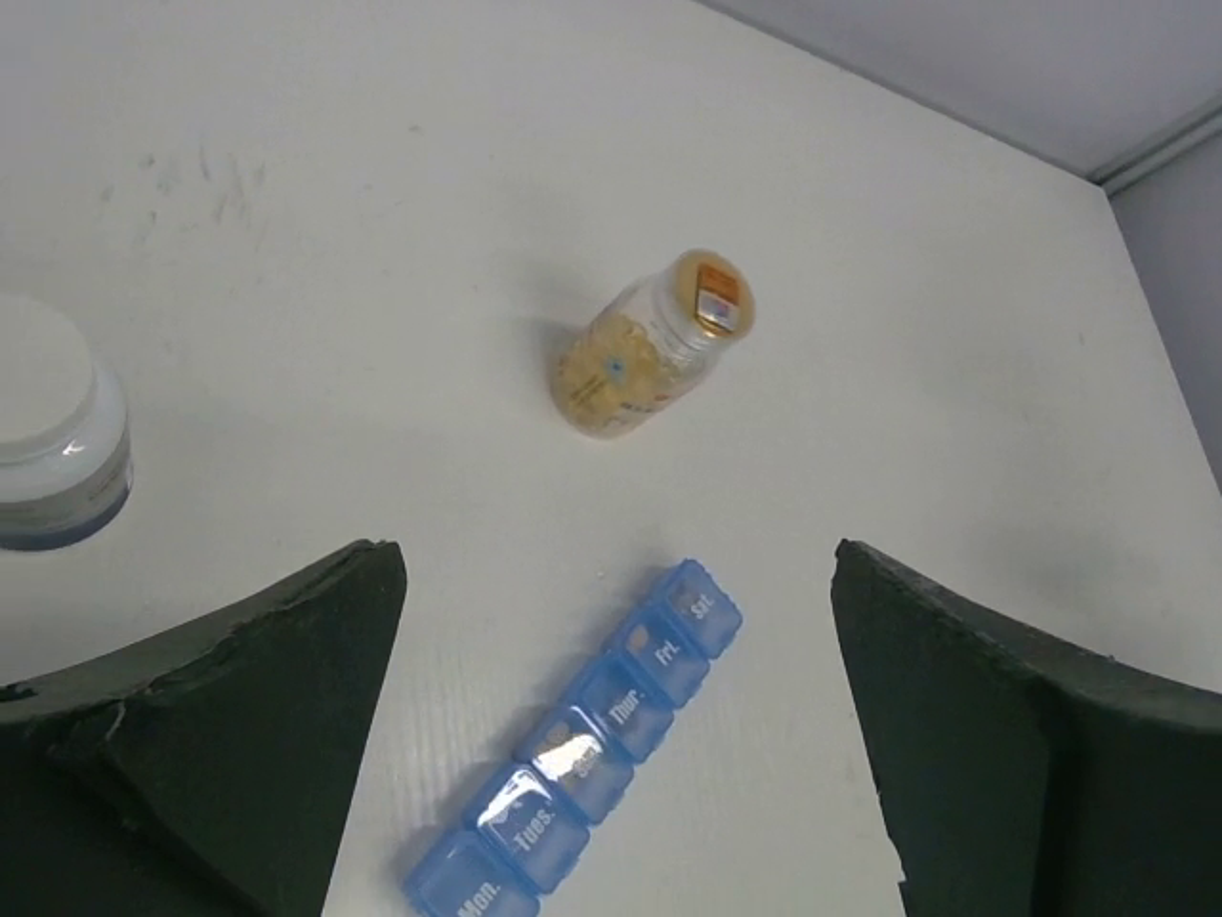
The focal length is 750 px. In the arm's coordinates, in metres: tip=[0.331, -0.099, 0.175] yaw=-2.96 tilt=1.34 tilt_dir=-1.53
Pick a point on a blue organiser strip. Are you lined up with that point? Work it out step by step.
Blue organiser strip: at (524, 835)
Spot straight below the gripper: (398, 665)
Gap right in the image ≈ 0.044 m
Gap up in the image ≈ -0.056 m
Image right, in the arm's axes = (cos(yaw), sin(yaw)) = (cos(-2.96), sin(-2.96)) = (-0.984, -0.181)
Image up, in the arm's axes = (-sin(yaw), cos(yaw)) = (0.181, -0.984)
Move = gap right * image right + gap up * image up = 0.044 * (-0.984, -0.181) + (-0.056) * (0.181, -0.984) = (-0.053, 0.047) m
New position = tip + move = (0.331, -0.099) + (-0.053, 0.047) = (0.278, -0.052) m
Length of the move = sqrt((-0.053)^2 + 0.047^2) = 0.071 m
Lined up (within 0.02 m)? 0.071 >= 0.02, so no
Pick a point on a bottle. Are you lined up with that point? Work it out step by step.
Bottle: at (655, 342)
Spot straight below the gripper: (398, 665)
Gap right in the image ≈ 0.065 m
Gap up in the image ≈ 0.119 m
Image right, in the arm's axes = (cos(yaw), sin(yaw)) = (cos(-2.96), sin(-2.96)) = (-0.984, -0.181)
Image up, in the arm's axes = (-sin(yaw), cos(yaw)) = (0.181, -0.984)
Move = gap right * image right + gap up * image up = 0.065 * (-0.984, -0.181) + 0.119 * (0.181, -0.984) = (-0.042, -0.129) m
New position = tip + move = (0.331, -0.099) + (-0.042, -0.129) = (0.289, -0.228) m
Length of the move = sqrt((-0.042)^2 + (-0.129)^2) = 0.136 m
Lined up (within 0.02 m)? 0.136 >= 0.02, so no
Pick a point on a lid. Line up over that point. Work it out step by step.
Lid: at (44, 352)
Spot straight below the gripper: (398, 665)
Gap right in the image ≈ -0.116 m
Gap up in the image ≈ 0.052 m
Image right, in the arm's axes = (cos(yaw), sin(yaw)) = (cos(-2.96), sin(-2.96)) = (-0.984, -0.181)
Image up, in the arm's axes = (-sin(yaw), cos(yaw)) = (0.181, -0.984)
Move = gap right * image right + gap up * image up = -0.116 * (-0.984, -0.181) + 0.052 * (0.181, -0.984) = (0.124, -0.030) m
New position = tip + move = (0.331, -0.099) + (0.124, -0.030) = (0.455, -0.129) m
Length of the move = sqrt(0.124^2 + (-0.030)^2) = 0.128 m
Lined up before moving (within 0.02 m)? 0.128 >= 0.02, so no
